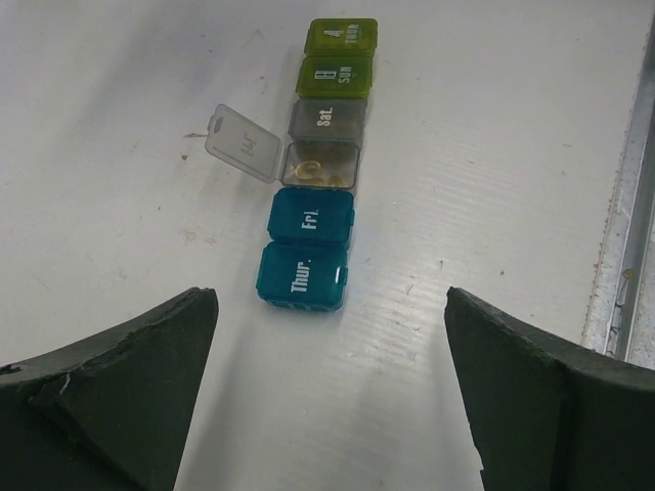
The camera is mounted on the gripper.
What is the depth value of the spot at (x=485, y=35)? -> Its depth is about 9.8 in.
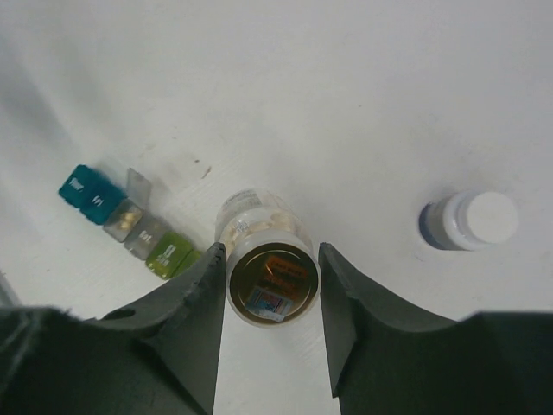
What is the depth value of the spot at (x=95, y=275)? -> Its depth is about 13.5 in.
